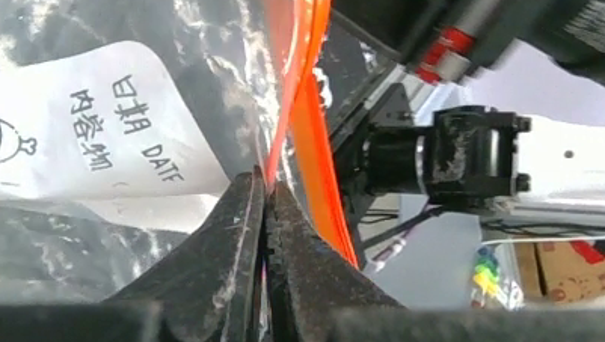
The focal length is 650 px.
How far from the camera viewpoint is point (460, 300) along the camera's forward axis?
834mm

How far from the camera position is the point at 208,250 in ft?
0.319

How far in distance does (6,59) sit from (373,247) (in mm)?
407

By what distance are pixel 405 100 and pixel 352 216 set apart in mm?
157

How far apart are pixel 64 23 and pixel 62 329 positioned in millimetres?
338

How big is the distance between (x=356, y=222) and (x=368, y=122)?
0.093 m

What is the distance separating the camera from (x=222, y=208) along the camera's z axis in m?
0.117

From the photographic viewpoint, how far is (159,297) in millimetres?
80

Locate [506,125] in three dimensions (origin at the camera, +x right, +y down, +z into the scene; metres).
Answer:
(0.160, -0.037, 0.521)

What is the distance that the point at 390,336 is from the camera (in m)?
0.034

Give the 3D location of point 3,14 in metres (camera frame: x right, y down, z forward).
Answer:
(-0.148, -0.077, 0.309)

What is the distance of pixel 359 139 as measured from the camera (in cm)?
59.6

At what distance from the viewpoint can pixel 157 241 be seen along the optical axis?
401 mm

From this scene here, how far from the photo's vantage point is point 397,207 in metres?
0.664

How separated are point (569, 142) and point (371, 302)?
0.476 metres

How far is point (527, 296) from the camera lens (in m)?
0.964

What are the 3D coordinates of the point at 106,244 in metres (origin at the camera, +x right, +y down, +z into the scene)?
(-0.111, 0.041, 0.369)

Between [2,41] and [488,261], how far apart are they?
0.715m
